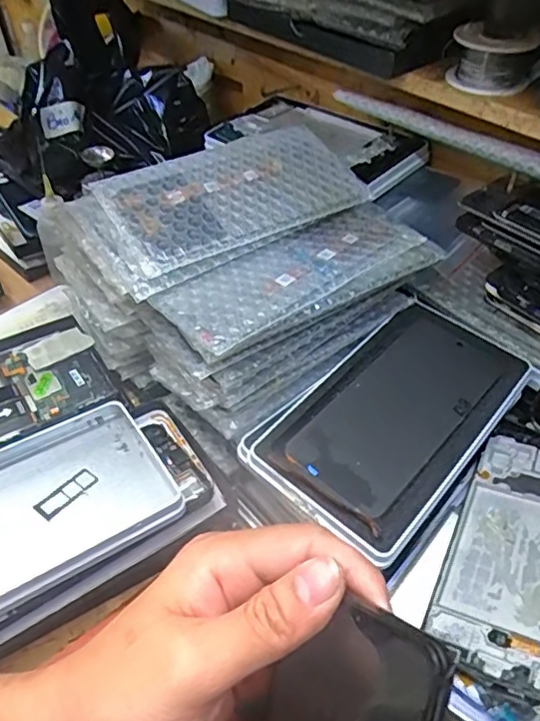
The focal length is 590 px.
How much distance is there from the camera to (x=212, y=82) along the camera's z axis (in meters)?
0.614

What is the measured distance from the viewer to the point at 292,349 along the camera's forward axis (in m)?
0.380

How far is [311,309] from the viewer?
36.1 cm

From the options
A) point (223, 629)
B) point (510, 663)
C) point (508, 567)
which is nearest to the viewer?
point (223, 629)

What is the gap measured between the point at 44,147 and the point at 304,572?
18.69 inches

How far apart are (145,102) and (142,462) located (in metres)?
0.346

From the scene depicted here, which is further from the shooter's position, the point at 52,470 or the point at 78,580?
the point at 52,470

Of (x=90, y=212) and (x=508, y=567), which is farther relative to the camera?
(x=90, y=212)

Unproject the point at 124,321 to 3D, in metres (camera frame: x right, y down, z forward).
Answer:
(-0.100, -0.027, 0.406)

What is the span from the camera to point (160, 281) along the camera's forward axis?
1.186ft

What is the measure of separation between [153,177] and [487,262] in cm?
25.9

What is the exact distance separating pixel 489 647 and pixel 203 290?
0.808ft

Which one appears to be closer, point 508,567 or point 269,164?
point 508,567

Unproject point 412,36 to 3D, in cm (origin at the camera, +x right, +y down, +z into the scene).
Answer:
(9.3, -21.1, 38.6)

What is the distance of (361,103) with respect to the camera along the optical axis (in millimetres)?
416

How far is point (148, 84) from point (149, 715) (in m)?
0.519

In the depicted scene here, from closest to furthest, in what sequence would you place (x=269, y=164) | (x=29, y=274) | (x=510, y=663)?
1. (x=510, y=663)
2. (x=269, y=164)
3. (x=29, y=274)

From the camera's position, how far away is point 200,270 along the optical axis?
1.223ft

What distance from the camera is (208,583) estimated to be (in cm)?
22.5

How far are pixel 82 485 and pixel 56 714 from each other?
172 mm

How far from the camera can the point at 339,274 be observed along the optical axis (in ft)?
1.207

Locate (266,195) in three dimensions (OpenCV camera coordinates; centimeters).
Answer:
(-0.3, -11.0, 39.5)

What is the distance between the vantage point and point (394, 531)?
0.315 metres
